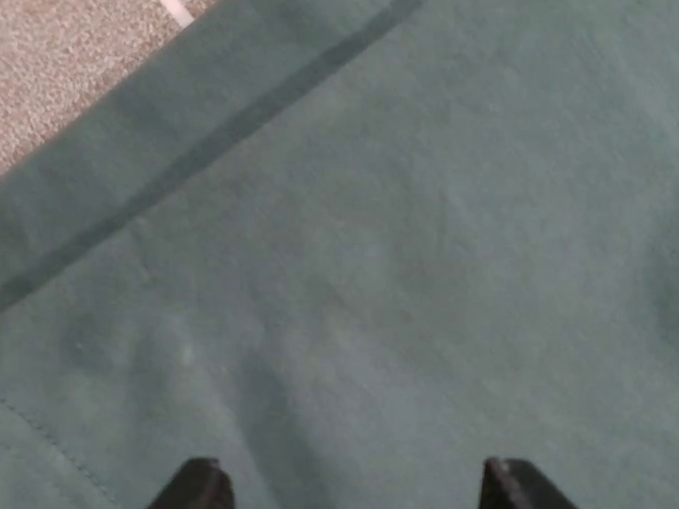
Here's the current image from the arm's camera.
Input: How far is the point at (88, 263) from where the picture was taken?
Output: Somewhere near 7.0 inches.
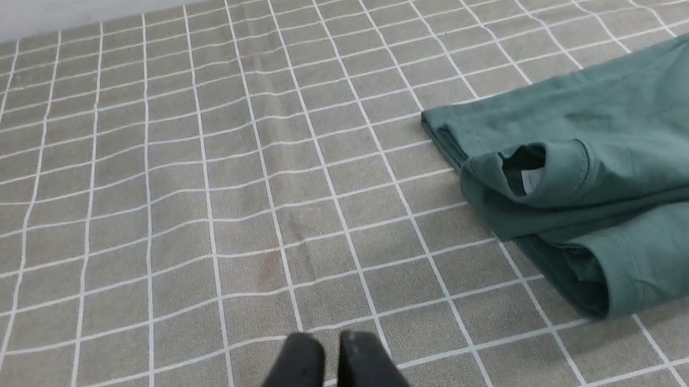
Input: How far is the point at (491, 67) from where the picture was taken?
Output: Somewhere near 24.1 inches.
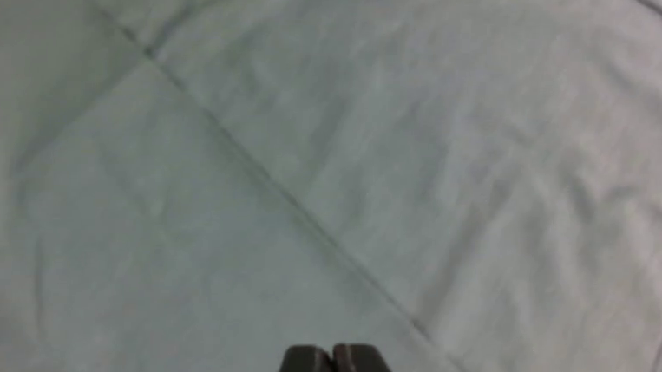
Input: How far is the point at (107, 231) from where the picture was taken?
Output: Somewhere near 12.5 inches.
